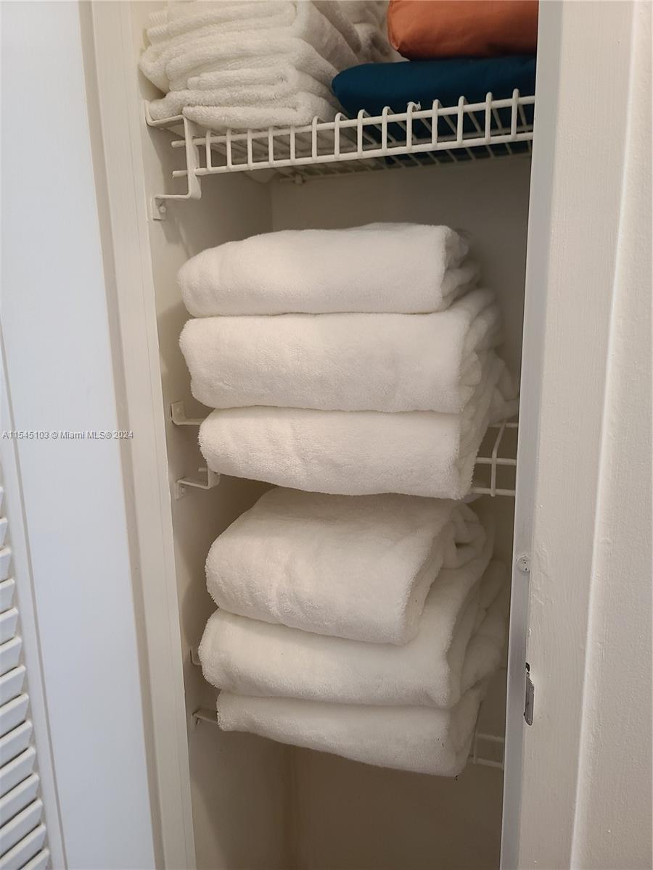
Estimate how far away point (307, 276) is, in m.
0.723
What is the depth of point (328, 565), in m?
0.794
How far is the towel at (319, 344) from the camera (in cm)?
78.8
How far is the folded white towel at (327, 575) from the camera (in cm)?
84.2
